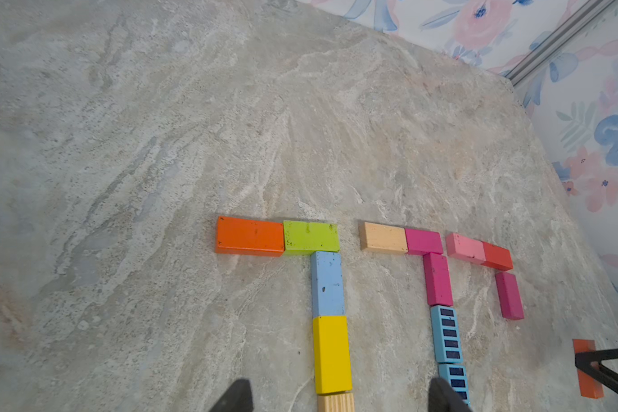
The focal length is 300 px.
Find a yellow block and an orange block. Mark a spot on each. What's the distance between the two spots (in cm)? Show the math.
Yellow block: at (328, 327), depth ≈ 28.4 cm
Orange block: at (244, 237), depth ≈ 27.9 cm
Difference in the image plane ≈ 11.0 cm
Depth difference = 28.4 - 27.9 = 0.5 cm
Total distance = sqrt(difference in the image plane^2 + depth difference^2) = sqrt(11.0^2 + 0.5^2) = 11.0 cm
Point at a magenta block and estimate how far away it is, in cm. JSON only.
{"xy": [505, 279], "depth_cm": 44.1}
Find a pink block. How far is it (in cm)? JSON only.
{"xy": [439, 293], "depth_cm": 36.7}
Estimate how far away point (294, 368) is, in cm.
27.0
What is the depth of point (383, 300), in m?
0.342
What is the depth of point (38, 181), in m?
0.236
